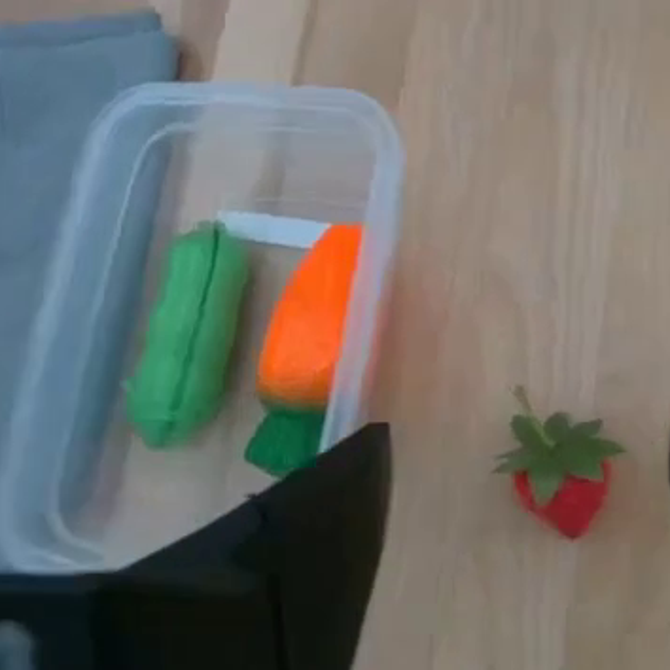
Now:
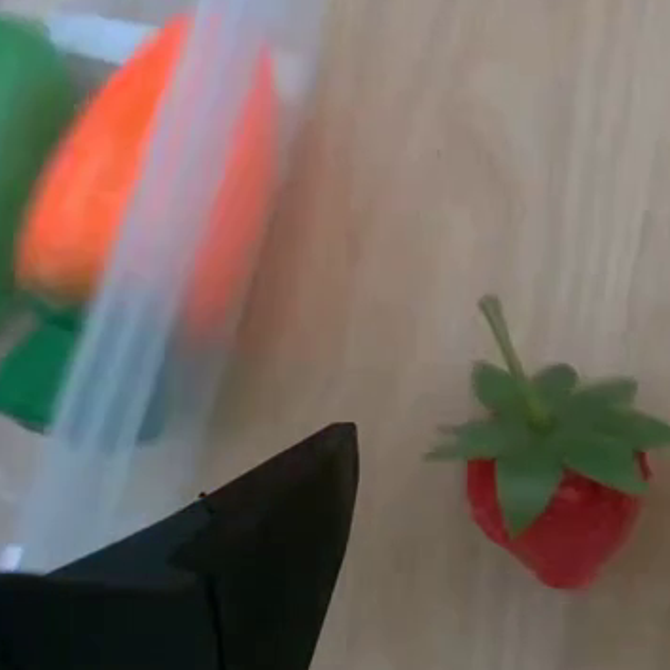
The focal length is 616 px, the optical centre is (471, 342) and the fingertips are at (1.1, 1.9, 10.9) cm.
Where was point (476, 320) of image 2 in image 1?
[510, 397]
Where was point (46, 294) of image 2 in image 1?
[277, 401]
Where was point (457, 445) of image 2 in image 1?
[507, 464]
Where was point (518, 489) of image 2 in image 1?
[541, 485]
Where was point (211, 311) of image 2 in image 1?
[368, 401]
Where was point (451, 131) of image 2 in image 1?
[481, 279]
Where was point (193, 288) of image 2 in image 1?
[365, 390]
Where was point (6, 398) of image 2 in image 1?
[262, 459]
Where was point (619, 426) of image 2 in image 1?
[592, 447]
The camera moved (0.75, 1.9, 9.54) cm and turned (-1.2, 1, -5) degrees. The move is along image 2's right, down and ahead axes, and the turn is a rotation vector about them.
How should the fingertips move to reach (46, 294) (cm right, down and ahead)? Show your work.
In image 1: (277, 401)
Lens distortion: small
With the camera's turn undone = (277, 401) rotated by (1.2, -1, 5) degrees = (262, 371)
Parallax in x = 262 - 46 = 216 px
Pixels from centre = 262 - 471 = -209 px
Depth = (focal length · move right - pixels from centre · move ahead) / parallax = (616 · 0.75 - (-209) · 9.54) / 216 = (462 - (-1993.86)) / 216 = 2455.86 / 216 = 11.4 cm
Right of the camera = (x - centre x) · depth / focal length = (46 - 471) · 11.4 / 616 = -7.9 cm
Down from the camera = (y - centre y) · depth / focal length = (294 - 342) · 11.4 / 616 = -0.9 cm
Offset = (right, down, depth) - fingertips = (-7.9, -0.9, 11.4) - (1.1, 1.9, 10.9) = (-9.0, -2.8, 0.5) cm
Would closing now pinch that exact spot? no
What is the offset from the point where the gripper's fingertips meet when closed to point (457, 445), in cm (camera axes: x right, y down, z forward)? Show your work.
In image 1: (507, 464)
Lens distortion: small
With the camera's turn undone = (507, 464) rotated by (1.2, -1, 5) degrees = (486, 453)
Parallax in x = 486 - 457 = 29 px
Pixels from centre = 486 - 471 = 15 px
Depth = (focal length · move right - pixels from centre · move ahead) / parallax = (616 · 0.75 - 15 · 9.54) / 29 = (462 - 143.1) / 29 = 318.9 / 29 = 11.0 cm
Right of the camera = (x - centre x) · depth / focal length = (457 - 471) · 11.0 / 616 = -0.2 cm
Down from the camera = (y - centre y) · depth / focal length = (445 - 342) · 11.0 / 616 = 1.8 cm
Offset = (right, down, depth) - fingertips = (-0.2, 1.8, 11.0) - (1.1, 1.9, 10.9) = (-1.3, -0.1, 0.1) cm
Would closing now pinch that exact spot? yes
